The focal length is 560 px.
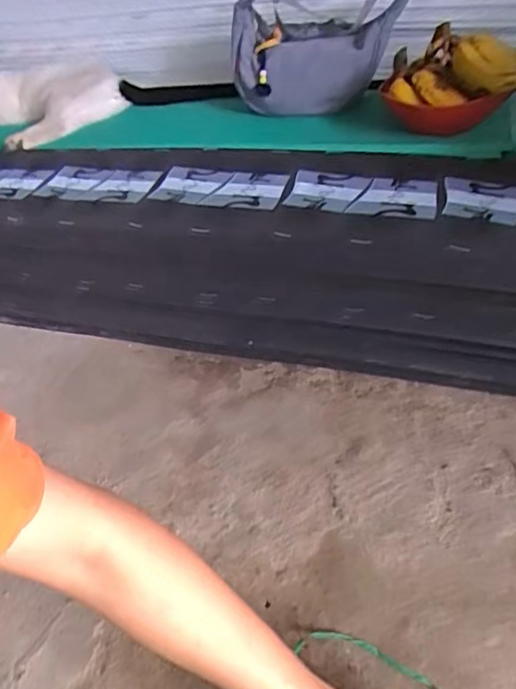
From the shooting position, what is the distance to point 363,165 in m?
0.871

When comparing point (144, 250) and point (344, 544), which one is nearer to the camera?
point (344, 544)

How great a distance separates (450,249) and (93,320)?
549 mm

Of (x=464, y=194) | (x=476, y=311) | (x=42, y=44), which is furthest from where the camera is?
(x=42, y=44)

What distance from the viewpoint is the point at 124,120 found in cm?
118.8

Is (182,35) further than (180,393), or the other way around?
(182,35)

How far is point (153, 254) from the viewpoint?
81.0cm

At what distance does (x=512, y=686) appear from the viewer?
1.583 ft

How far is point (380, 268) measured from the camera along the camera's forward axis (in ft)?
2.337

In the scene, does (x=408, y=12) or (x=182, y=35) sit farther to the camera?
(x=182, y=35)

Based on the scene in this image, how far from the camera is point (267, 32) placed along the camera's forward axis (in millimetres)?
1053

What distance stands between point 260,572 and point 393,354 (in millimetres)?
349

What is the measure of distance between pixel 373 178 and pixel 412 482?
43.5 cm

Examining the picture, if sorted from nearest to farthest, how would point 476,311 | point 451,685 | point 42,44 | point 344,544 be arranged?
point 451,685 < point 344,544 < point 476,311 < point 42,44

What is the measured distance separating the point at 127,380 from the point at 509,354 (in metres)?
0.518

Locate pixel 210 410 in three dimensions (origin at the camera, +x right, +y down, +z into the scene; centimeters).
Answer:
(-6.6, 9.1, 77.2)

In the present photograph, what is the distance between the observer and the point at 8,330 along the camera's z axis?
3.175 feet

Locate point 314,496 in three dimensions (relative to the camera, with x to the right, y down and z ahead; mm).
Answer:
(65, 176, 649)

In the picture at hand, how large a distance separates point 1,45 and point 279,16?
0.679 m

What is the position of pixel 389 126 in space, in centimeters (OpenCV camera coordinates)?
(21.2, -35.2, 95.1)

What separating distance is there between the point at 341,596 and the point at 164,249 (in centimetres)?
50.2

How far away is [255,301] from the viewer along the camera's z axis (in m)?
0.791

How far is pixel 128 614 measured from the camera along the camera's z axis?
1.009ft
